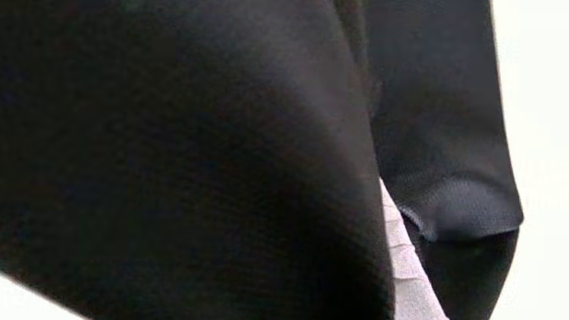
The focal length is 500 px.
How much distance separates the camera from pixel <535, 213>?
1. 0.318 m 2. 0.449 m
2. 0.449 m
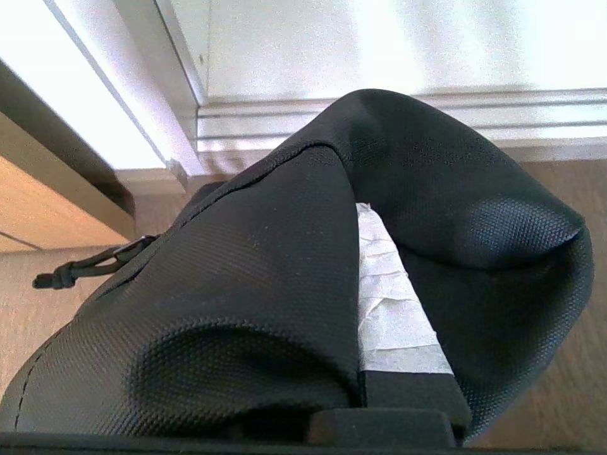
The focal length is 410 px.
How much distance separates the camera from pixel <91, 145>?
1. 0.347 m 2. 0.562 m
2. 0.562 m
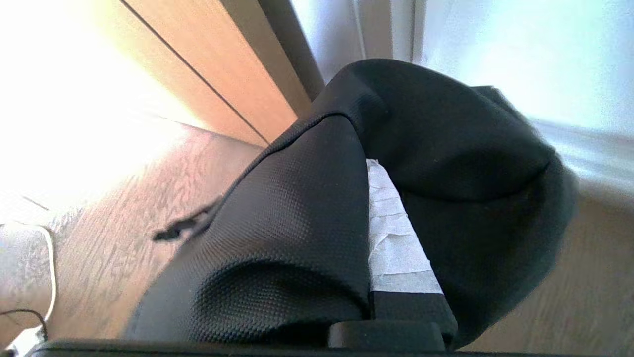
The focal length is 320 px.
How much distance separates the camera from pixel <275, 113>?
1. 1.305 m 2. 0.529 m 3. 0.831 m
2. 0.529 m
